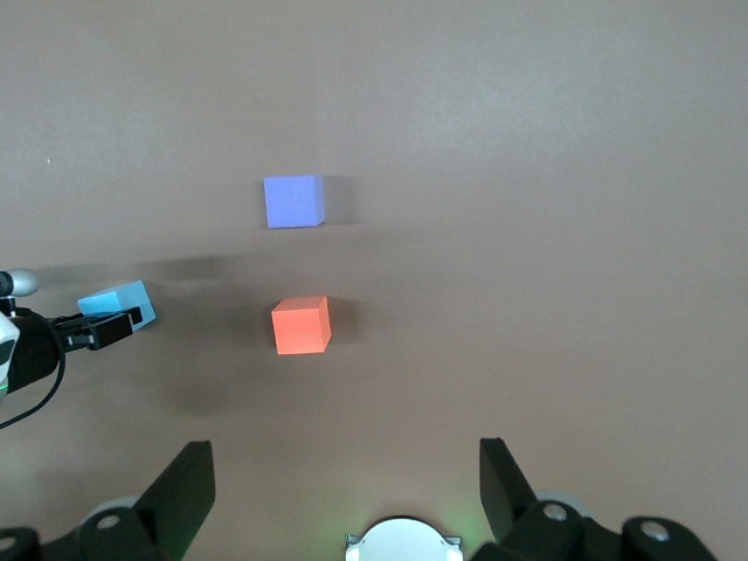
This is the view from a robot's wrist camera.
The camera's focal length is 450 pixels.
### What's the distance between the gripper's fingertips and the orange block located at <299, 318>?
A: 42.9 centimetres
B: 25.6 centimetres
A

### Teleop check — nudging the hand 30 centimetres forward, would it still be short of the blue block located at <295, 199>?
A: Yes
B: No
A

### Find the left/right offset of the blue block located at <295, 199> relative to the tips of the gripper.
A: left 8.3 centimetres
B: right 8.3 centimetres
A

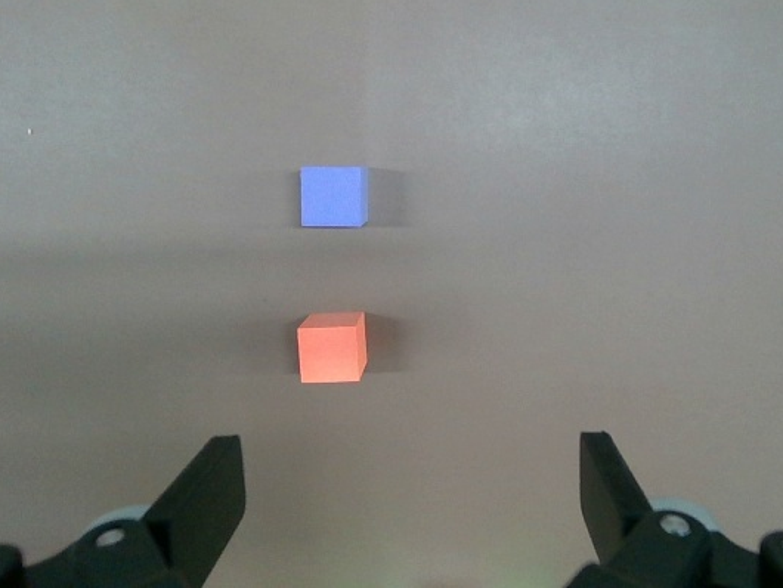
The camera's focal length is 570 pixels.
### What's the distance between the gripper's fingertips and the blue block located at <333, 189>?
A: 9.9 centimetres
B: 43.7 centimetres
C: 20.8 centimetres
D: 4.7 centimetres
B

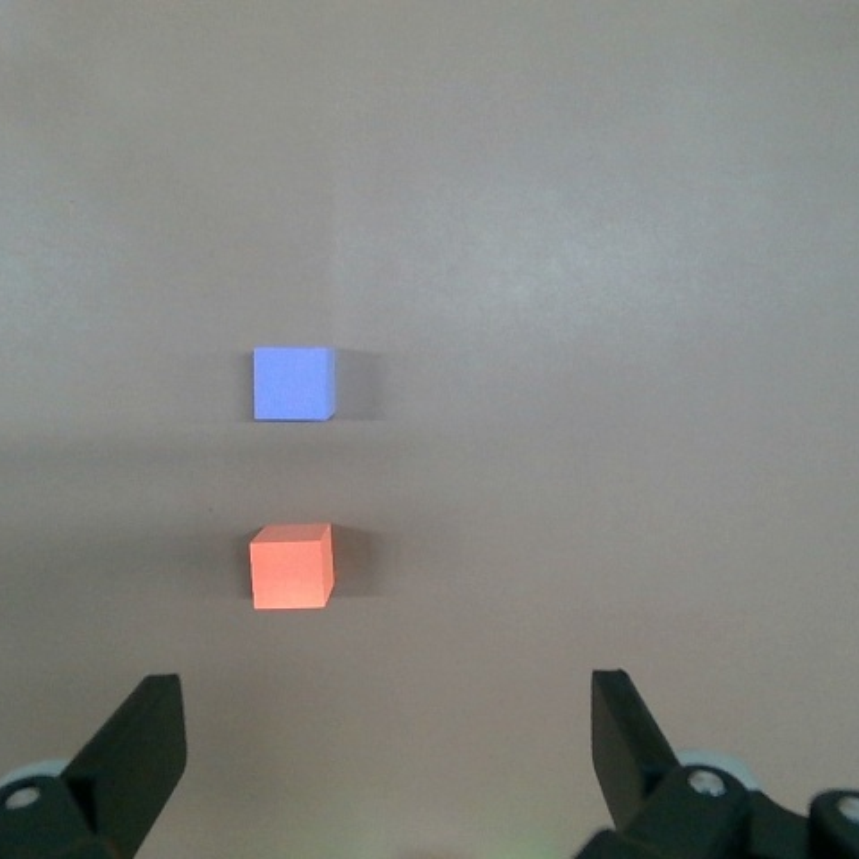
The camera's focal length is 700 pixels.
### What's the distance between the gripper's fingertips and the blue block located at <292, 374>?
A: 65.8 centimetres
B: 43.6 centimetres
B

